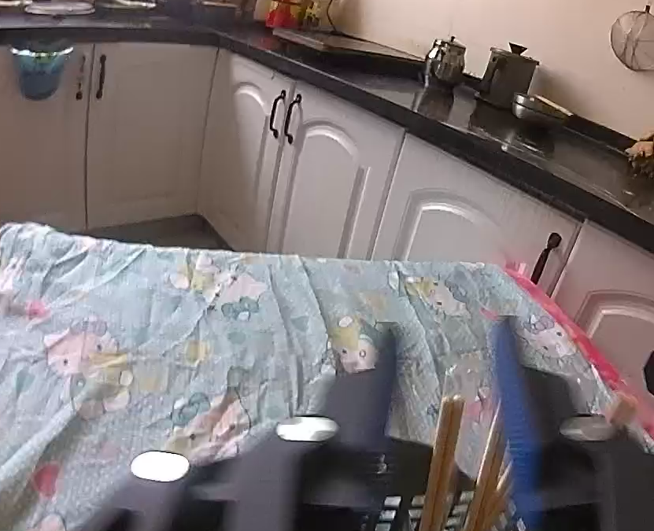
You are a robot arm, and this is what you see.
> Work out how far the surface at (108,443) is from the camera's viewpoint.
34.9 cm
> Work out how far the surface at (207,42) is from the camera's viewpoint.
136.0 cm
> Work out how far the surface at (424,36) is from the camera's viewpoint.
145.0 cm
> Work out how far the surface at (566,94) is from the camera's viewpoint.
112.3 cm
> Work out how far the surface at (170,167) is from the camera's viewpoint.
152.8 cm
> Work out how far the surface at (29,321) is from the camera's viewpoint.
43.5 cm
